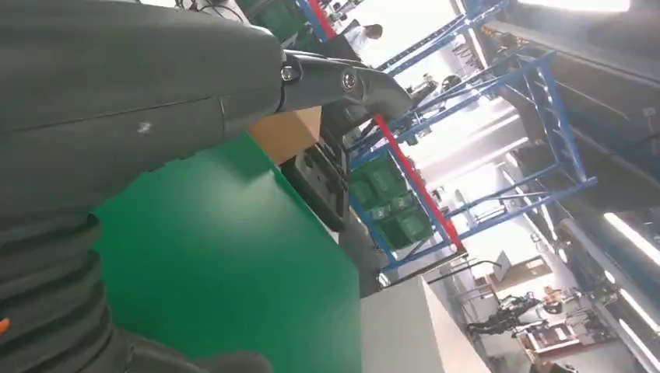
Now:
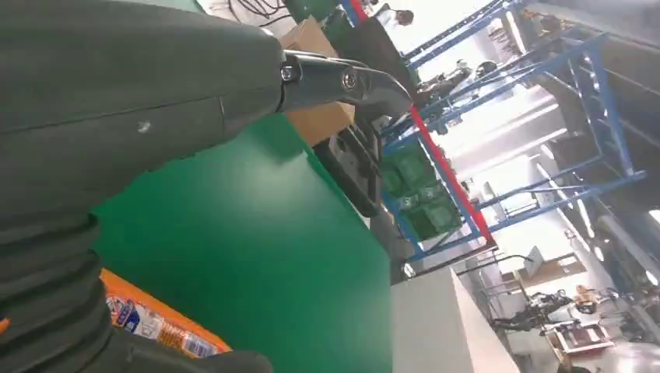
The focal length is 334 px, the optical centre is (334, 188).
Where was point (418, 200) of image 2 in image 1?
[390, 210]
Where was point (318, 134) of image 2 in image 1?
[285, 153]
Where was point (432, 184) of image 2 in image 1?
[403, 194]
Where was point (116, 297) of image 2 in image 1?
hidden
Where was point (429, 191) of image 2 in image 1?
[400, 201]
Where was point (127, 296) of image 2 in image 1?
hidden
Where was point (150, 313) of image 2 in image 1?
hidden
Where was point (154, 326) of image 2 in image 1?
hidden
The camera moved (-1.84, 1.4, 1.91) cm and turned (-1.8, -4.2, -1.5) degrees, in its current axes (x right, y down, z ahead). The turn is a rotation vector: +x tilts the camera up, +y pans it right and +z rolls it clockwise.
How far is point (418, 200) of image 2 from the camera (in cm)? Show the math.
Match in image 1: (390, 210)
Lens distortion: small
Corrected for the turn = (390, 210) rotated by (1.8, 4.2, 1.5) degrees = (415, 202)
Shift in x = 415 - 418 = -3 px, too small to triangulate
Estimated depth: about 263.0 cm
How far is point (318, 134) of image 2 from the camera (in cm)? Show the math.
Match in image 1: (285, 153)
Lens distortion: small
Corrected for the turn = (285, 153) rotated by (1.8, 4.2, 1.5) degrees = (311, 142)
Shift in y = 142 - 134 = 8 px, too small to triangulate
Estimated depth: about 72.0 cm
